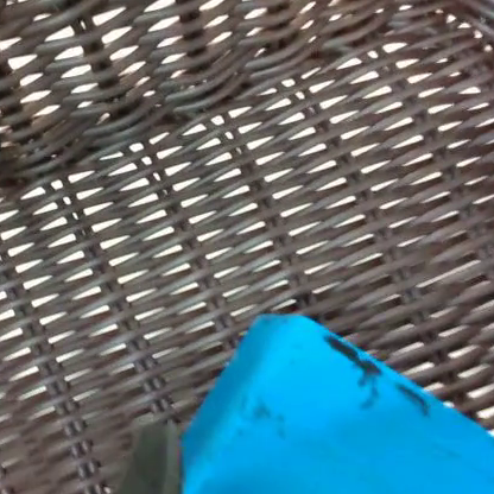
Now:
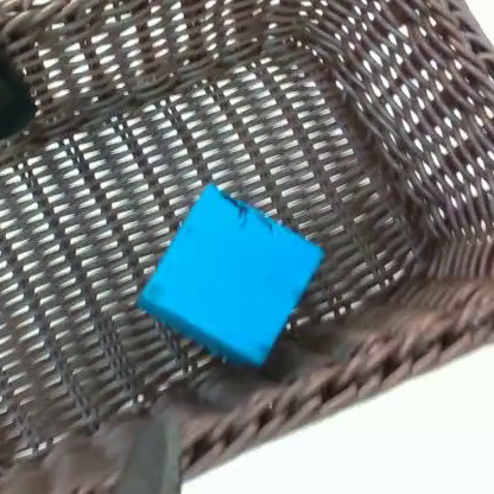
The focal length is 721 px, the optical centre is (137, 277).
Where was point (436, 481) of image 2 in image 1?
out of view
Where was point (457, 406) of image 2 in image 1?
out of view
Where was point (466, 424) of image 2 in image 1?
out of view
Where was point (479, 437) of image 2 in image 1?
out of view
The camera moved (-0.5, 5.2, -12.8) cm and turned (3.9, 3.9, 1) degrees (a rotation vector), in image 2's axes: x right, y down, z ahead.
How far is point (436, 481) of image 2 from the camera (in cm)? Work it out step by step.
Same point in image 1: out of view, so can't triangulate
Estimated depth ≈ 41.7 cm
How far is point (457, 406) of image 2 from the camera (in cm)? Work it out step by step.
Same point in image 1: out of view, so can't triangulate
Estimated depth ≈ 43.0 cm
